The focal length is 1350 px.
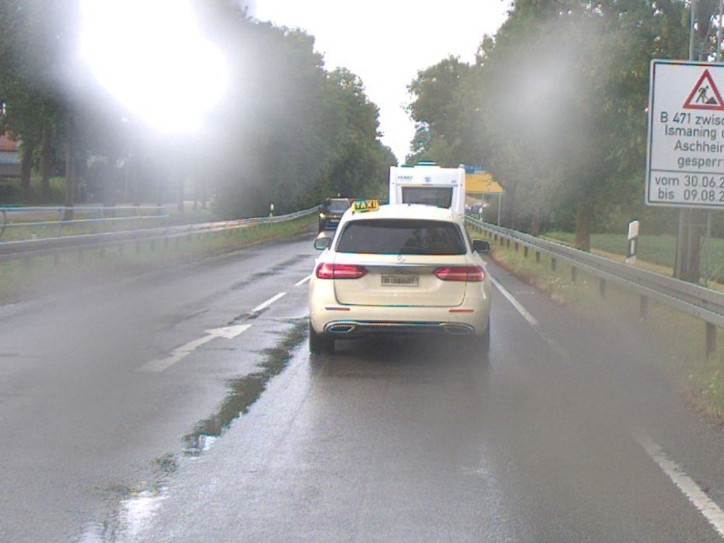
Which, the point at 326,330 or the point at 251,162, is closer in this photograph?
the point at 326,330

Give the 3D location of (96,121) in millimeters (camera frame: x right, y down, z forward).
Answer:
(-10744, -5802, 55314)

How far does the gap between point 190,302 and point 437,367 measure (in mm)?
8799

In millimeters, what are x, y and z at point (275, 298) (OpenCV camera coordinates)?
(-1384, 408, 21822)

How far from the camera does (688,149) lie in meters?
23.7

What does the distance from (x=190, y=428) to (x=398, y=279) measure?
381cm

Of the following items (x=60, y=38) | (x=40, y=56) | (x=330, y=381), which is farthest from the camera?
(x=60, y=38)

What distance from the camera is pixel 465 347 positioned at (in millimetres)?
12647

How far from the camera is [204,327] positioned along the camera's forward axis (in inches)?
653

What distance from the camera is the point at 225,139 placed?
77.6 m

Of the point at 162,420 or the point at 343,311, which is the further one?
the point at 343,311

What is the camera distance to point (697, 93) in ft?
77.6

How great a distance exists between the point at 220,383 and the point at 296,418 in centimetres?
209

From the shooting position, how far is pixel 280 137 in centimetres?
7856

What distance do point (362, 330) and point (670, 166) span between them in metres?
12.6

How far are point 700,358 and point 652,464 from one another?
4.92 meters

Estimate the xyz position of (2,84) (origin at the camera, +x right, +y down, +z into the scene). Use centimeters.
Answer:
(-1518, -757, 5807)

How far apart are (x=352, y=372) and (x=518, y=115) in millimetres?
34283

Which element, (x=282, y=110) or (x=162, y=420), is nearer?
(x=162, y=420)

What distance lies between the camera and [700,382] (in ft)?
35.8

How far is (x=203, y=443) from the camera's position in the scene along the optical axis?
8902 mm

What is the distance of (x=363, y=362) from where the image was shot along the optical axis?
42.6 feet

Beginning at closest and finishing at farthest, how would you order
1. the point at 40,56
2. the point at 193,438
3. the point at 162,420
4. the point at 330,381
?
the point at 193,438 → the point at 162,420 → the point at 330,381 → the point at 40,56
